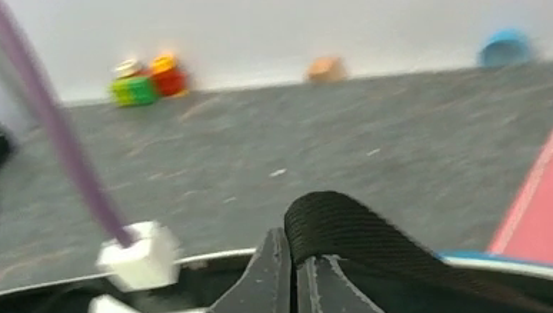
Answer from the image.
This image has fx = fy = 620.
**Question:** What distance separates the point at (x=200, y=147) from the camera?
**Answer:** 70.4 centimetres

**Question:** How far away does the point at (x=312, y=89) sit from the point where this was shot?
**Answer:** 71.0 centimetres

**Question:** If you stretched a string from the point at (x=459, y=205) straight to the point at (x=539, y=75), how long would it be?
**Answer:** 17.5 centimetres

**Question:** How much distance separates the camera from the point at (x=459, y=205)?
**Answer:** 49.2 centimetres

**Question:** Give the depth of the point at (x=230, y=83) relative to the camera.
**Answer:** 80.4 centimetres

